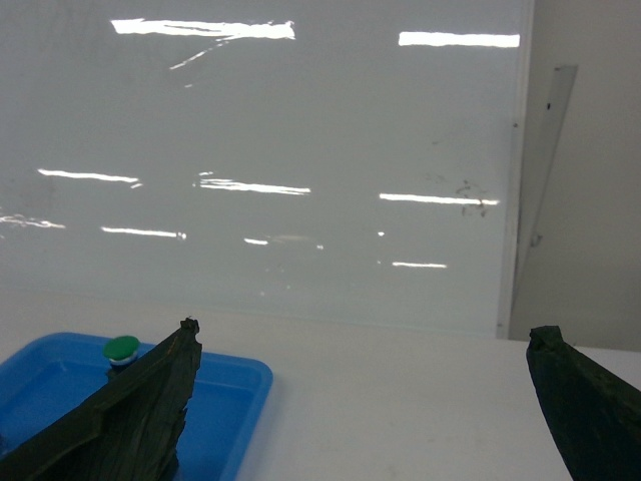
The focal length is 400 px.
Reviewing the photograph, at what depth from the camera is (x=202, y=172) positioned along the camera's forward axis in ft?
2.131

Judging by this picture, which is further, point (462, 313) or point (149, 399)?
point (462, 313)

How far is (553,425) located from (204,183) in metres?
0.631

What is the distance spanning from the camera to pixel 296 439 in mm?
427

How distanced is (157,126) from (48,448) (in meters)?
0.673

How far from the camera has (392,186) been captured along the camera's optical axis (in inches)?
24.61

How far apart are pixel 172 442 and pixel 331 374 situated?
450 mm

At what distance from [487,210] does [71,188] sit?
688 mm

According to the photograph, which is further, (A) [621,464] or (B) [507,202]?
(B) [507,202]

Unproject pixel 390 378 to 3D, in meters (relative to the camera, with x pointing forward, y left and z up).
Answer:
(0.518, -0.084, -0.167)

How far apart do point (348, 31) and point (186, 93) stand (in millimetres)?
273

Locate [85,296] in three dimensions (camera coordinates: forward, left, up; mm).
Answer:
(680, 409, -80)

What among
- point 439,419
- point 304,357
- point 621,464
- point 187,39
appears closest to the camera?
point 621,464

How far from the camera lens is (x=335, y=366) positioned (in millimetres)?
534

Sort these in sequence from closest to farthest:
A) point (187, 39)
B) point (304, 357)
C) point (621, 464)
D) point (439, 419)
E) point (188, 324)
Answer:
1. point (621, 464)
2. point (188, 324)
3. point (439, 419)
4. point (304, 357)
5. point (187, 39)

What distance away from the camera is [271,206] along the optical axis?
64.2 cm

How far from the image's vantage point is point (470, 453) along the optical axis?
42.1cm

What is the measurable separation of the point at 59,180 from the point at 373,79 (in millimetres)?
552

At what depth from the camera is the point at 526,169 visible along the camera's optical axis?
58.9 centimetres

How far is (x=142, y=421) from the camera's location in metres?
0.077

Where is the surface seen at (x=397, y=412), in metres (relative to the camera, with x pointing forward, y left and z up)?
(0.469, -0.085, -0.192)

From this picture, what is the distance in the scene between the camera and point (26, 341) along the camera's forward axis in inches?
22.06
